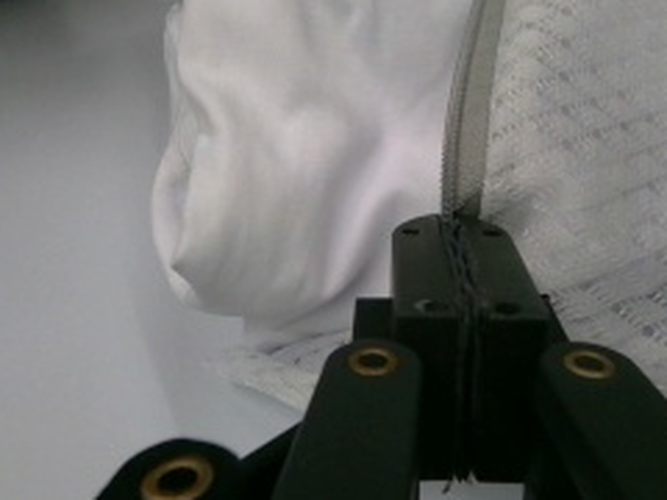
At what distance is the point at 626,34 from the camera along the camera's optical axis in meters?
0.128

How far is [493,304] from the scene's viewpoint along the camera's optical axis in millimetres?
77

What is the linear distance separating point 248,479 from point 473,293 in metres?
0.038

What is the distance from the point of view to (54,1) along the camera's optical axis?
0.336 metres

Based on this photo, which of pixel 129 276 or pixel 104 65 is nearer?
pixel 129 276

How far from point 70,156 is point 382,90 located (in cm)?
15.6

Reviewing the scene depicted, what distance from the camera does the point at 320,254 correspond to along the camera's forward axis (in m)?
0.159

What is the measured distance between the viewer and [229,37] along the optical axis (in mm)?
155

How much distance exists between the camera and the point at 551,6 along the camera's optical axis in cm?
12.3

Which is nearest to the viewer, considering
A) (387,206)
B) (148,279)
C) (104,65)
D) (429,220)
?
(429,220)

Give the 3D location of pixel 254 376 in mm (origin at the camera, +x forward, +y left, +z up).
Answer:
(178, 22, -36)

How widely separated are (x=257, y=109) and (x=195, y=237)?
3.6 cm

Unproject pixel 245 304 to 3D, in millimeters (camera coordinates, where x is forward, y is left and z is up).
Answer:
(163, 23, -14)

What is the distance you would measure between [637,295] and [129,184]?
187 mm

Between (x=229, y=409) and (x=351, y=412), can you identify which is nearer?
(x=351, y=412)

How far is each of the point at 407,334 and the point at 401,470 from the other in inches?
0.94

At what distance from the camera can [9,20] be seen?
12.96 inches

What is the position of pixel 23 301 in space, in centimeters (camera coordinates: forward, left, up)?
(21.5, 10.5, -1.7)

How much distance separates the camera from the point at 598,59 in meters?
0.125

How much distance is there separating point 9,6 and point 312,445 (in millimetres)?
362

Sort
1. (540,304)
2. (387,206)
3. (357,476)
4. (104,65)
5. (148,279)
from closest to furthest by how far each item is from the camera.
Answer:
(357,476) < (540,304) < (387,206) < (148,279) < (104,65)

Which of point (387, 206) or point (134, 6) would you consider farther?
point (134, 6)

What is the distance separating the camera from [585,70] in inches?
4.87
